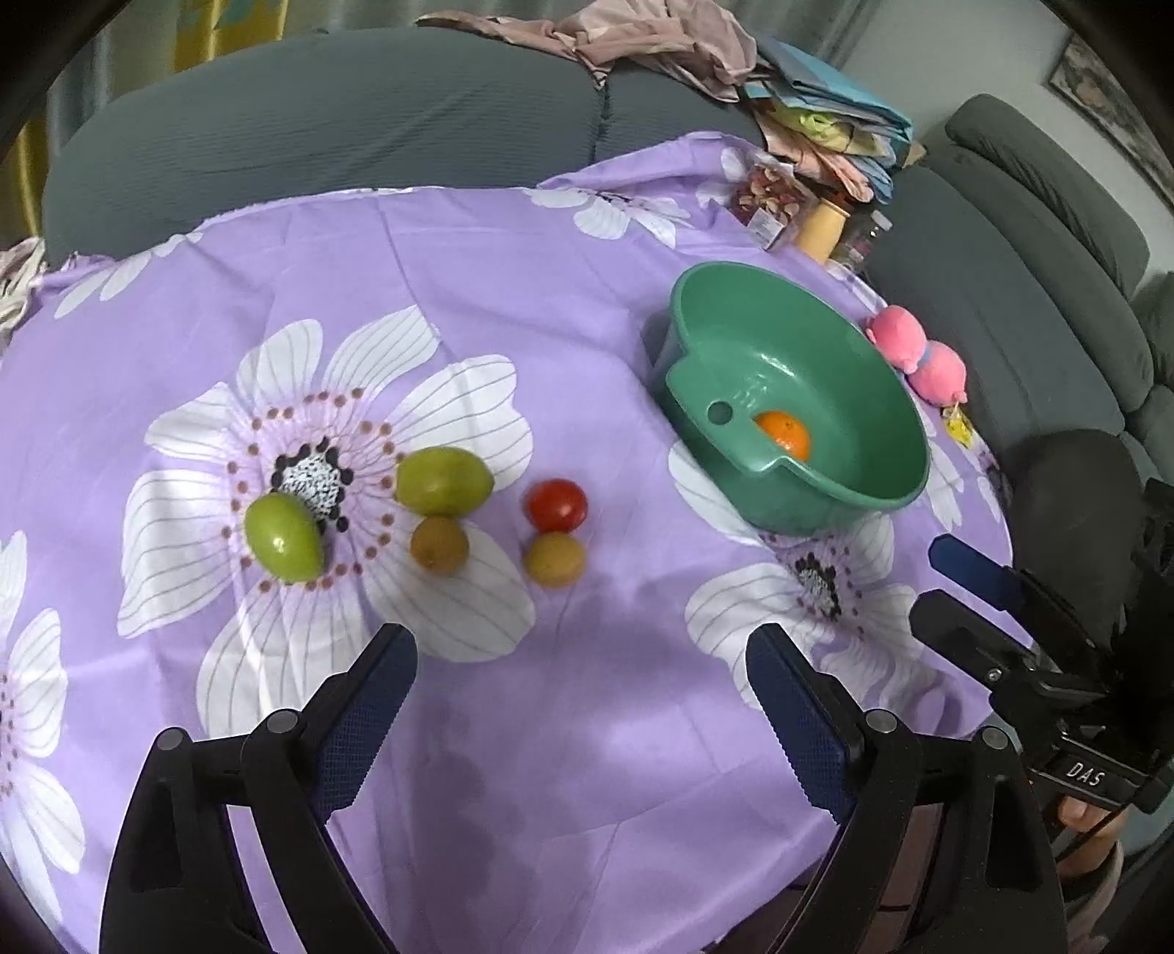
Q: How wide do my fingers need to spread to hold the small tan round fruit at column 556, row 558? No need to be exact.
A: About 3 cm.
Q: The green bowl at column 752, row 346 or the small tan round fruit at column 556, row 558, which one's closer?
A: The small tan round fruit.
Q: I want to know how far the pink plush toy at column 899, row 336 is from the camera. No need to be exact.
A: About 47 cm.
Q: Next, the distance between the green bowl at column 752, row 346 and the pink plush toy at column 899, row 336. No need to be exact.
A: About 33 cm.
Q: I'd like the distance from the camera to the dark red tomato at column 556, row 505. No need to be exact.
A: About 21 cm.
